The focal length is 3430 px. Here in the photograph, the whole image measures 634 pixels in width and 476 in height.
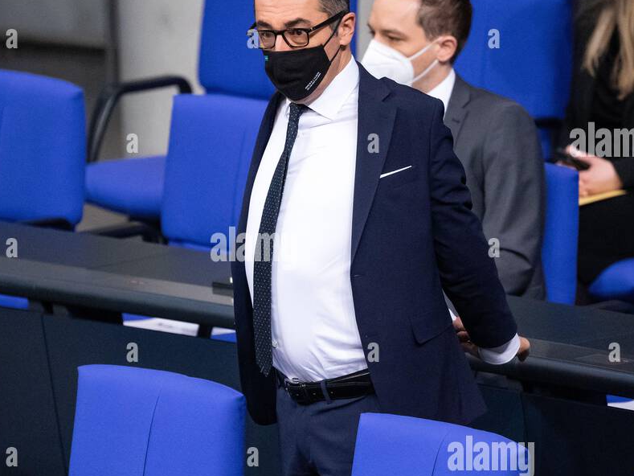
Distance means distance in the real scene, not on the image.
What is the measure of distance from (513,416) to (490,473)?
52.4 inches

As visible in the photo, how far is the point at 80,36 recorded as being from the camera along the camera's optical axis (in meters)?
19.1

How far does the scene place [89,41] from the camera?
62.7ft

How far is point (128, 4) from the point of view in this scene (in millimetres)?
13003

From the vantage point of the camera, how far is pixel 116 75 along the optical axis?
16045 mm

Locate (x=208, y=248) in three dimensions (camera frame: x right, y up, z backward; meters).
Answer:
(-0.30, -0.03, -9.61)

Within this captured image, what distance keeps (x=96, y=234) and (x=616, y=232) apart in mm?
1413

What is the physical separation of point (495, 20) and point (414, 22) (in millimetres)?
3144

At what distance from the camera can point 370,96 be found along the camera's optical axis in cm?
589

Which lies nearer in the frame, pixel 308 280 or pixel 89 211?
pixel 308 280

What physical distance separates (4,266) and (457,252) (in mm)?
2552

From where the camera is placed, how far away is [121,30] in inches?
521

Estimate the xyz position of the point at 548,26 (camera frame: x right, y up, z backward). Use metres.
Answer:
(0.70, 0.64, -10.42)

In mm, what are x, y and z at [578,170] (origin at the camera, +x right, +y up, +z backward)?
(683, 175, -8994)

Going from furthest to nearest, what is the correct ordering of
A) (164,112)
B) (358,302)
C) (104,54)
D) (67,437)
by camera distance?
(104,54) → (164,112) → (67,437) → (358,302)

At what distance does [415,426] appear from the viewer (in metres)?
5.70

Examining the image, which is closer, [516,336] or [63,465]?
[516,336]

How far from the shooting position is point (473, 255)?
579 centimetres

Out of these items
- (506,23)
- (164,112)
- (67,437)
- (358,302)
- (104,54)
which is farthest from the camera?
(104,54)

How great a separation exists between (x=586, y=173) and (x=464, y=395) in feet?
11.3

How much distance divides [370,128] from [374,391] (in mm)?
467

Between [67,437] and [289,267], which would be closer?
[289,267]

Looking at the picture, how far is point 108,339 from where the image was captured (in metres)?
7.75
